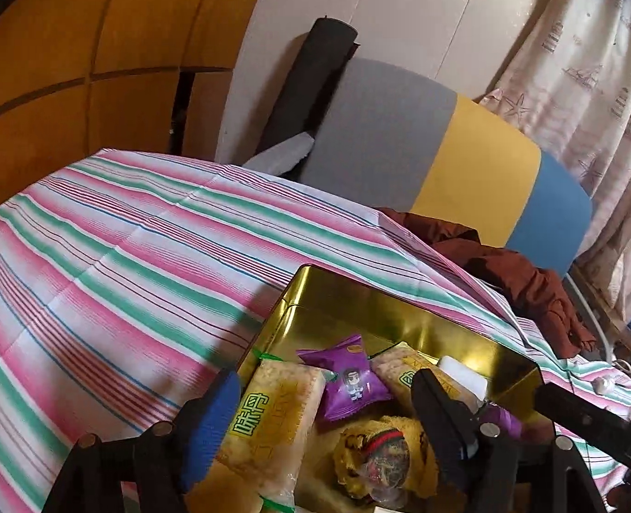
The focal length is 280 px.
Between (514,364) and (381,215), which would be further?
(381,215)

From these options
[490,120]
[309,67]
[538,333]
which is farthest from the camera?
[309,67]

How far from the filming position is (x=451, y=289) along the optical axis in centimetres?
35.2

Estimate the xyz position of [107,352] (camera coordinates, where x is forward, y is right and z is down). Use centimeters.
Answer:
(16.9, -16.5, 6.8)

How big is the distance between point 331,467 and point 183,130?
1.075 meters

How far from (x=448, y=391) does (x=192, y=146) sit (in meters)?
1.162

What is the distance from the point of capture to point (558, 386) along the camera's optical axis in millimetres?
101

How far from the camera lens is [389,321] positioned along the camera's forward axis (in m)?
0.252

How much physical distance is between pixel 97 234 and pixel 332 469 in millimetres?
344

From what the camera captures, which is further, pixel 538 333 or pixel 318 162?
pixel 318 162

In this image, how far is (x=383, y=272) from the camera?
0.346 meters

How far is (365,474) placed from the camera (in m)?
0.116

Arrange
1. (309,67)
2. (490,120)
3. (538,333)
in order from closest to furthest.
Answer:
(538,333) < (490,120) < (309,67)

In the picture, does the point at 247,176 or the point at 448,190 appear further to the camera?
the point at 448,190

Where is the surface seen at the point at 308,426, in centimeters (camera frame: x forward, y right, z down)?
(14.9, -0.5, 10.2)

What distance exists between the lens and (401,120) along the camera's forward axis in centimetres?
81.0

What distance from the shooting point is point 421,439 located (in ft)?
0.452

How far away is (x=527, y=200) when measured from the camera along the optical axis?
79.2cm

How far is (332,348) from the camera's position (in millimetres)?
210

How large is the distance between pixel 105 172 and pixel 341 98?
728mm

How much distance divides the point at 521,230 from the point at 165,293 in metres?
1.074

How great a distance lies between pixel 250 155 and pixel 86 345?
124.5 cm

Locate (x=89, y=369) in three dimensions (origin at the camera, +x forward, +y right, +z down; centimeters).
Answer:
(15.1, -17.4, 7.8)
